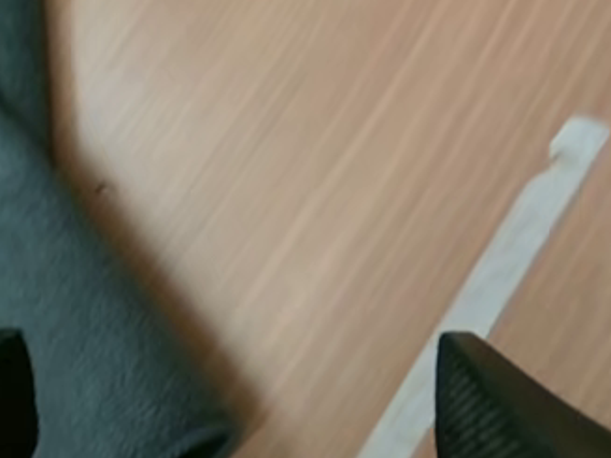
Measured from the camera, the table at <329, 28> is 9.1 inches away.
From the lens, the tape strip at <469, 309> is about 7.5 inches away.
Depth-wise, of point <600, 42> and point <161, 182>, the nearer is point <600, 42>.
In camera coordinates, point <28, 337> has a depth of 8.8 inches.
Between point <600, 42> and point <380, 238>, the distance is 3.2 inches.
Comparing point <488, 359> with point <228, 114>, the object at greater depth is point <228, 114>.
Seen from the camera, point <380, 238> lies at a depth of 8.1 inches.
